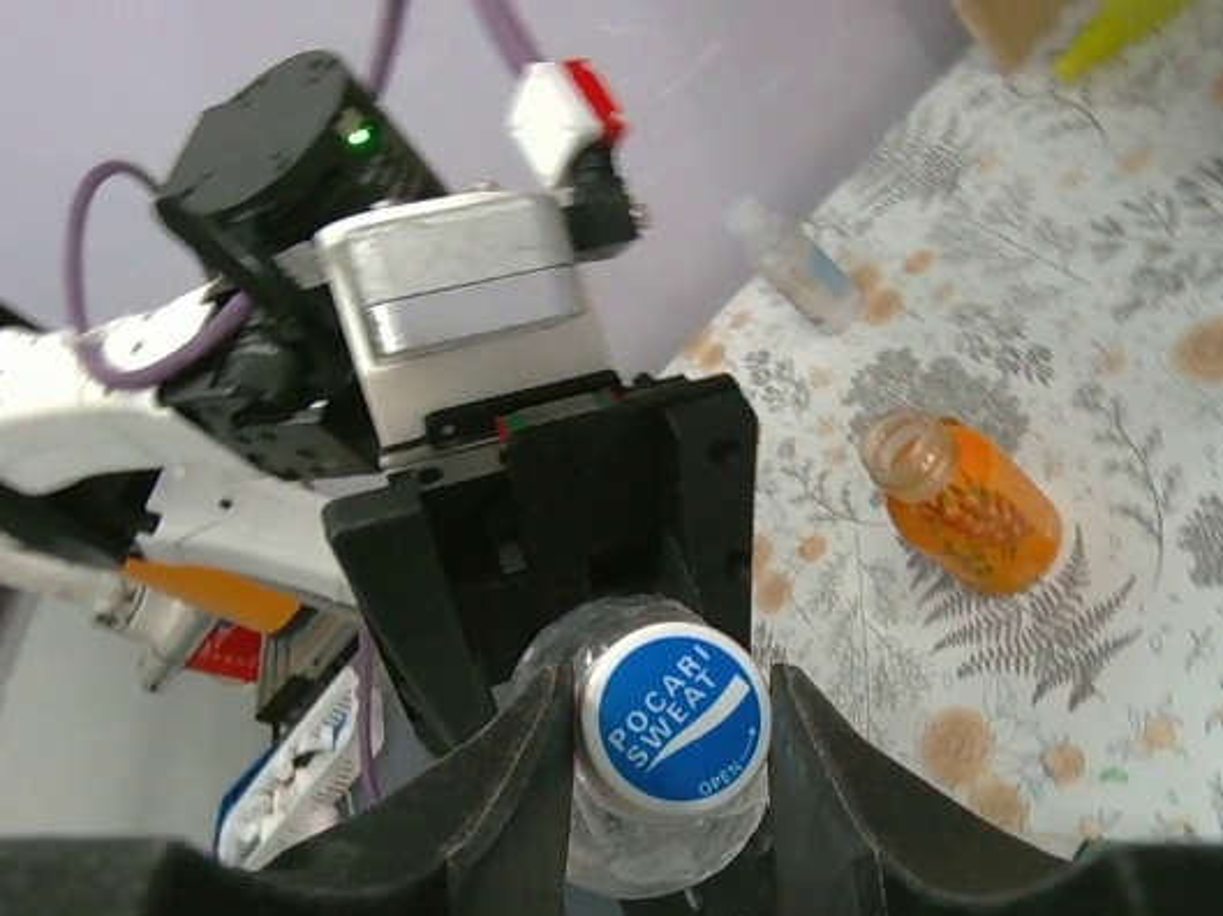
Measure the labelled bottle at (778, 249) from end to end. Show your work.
Actual size ~ 11.7 cm
Opposite edges: (735, 205), (849, 320)
Apparent size = sqrt((849 - 735)**2 + (320 - 205)**2) = 162 px
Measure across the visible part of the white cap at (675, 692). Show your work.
Actual size ~ 2.9 cm
Opposite edges: (675, 623), (675, 817)
Apparent size = 817 - 623 = 194 px
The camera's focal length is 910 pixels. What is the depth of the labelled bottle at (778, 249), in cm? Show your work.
Distance from the camera = focal length * actual size / apparent size = 910 * 11.7 / 162 = 65.7 cm
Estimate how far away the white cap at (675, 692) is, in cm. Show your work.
Distance from the camera = focal length * actual size / apparent size = 910 * 2.9 / 194 = 13.6 cm
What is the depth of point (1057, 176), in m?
0.574
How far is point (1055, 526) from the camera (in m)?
0.460
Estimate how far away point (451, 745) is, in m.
0.228
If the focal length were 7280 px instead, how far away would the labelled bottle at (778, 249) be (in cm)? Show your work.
Distance from the camera = focal length * actual size / apparent size = 7280 * 11.7 / 162 = 525.8 cm
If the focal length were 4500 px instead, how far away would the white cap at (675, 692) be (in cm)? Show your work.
Distance from the camera = focal length * actual size / apparent size = 4500 * 2.9 / 194 = 67.3 cm
